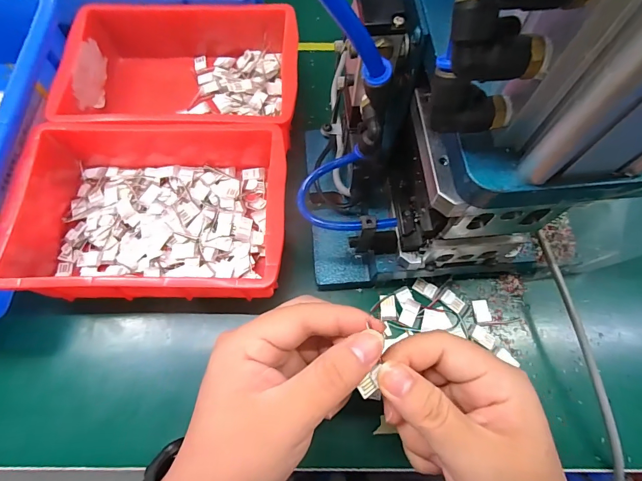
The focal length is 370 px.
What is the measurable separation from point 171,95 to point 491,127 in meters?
0.360

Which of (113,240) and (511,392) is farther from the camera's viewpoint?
(113,240)

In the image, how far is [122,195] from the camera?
1.045ft

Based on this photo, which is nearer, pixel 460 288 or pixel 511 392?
pixel 511 392

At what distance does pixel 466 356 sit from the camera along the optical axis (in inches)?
7.81

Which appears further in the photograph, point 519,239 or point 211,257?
point 211,257

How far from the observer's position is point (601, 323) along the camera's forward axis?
298 mm

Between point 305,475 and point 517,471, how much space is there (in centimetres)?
39.5

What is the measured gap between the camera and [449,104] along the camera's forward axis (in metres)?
0.136

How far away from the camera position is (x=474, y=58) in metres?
0.115

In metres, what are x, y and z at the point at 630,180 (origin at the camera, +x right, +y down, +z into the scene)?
(0.121, -0.023, 0.146)

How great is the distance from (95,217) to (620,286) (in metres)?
0.448

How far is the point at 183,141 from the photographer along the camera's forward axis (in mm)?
324

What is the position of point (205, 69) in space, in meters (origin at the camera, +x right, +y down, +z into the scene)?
(-0.116, -0.172, 0.376)

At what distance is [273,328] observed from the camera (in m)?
0.197

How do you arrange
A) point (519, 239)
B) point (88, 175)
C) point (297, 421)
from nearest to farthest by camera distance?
1. point (297, 421)
2. point (519, 239)
3. point (88, 175)

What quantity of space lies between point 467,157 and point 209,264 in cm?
21.5

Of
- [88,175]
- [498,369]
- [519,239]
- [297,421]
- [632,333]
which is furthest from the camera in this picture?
[88,175]

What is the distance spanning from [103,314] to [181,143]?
15.6cm

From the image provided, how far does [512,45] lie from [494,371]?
155 millimetres

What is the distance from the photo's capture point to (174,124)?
12.26 inches

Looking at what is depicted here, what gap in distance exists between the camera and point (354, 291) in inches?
12.11

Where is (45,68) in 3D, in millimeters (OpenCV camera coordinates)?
(-226, -141, 306)
